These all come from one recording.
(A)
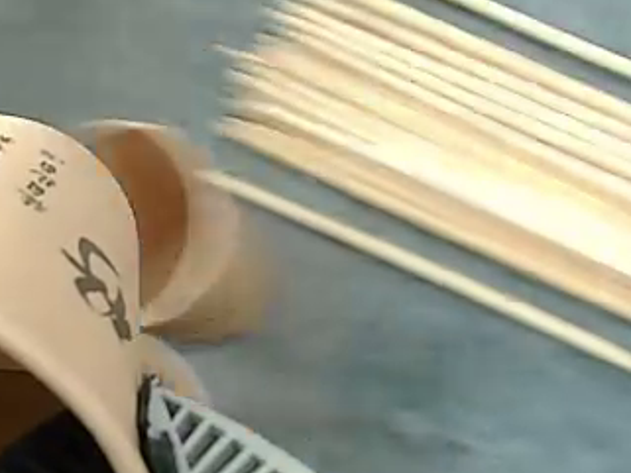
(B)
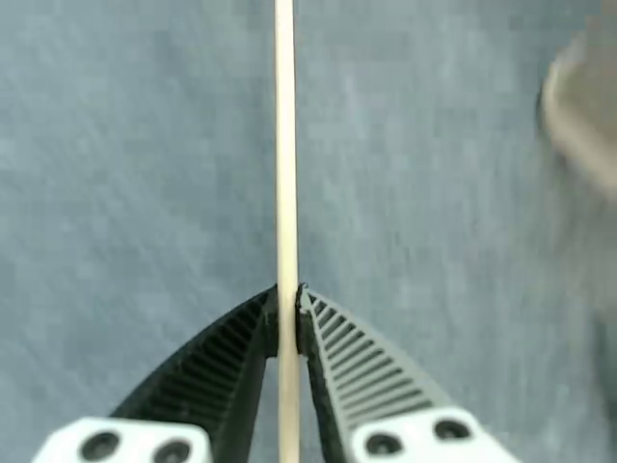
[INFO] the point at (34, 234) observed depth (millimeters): 163
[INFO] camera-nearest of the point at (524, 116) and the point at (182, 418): point at (182, 418)
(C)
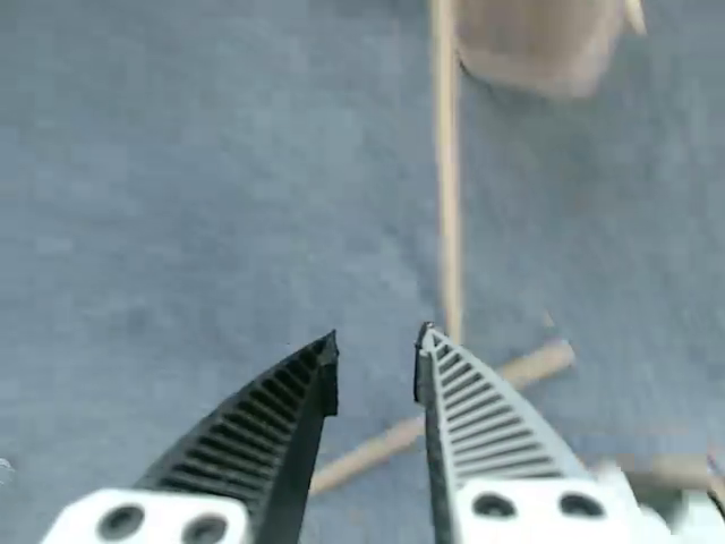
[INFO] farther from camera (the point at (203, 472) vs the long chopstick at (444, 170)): long chopstick at (444, 170)
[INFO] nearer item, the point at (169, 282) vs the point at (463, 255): point at (463, 255)
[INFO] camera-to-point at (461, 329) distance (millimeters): 255
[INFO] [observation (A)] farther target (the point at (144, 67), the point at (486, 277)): point at (144, 67)
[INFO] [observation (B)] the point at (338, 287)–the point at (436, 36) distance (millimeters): 92
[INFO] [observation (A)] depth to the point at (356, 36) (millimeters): 389
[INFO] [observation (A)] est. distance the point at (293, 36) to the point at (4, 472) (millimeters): 318
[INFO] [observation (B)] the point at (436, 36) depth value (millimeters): 150
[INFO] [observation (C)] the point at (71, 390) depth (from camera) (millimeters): 338
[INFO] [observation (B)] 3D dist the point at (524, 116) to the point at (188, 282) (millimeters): 126
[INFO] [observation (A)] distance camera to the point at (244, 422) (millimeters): 361
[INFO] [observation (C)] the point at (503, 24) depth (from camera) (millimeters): 245
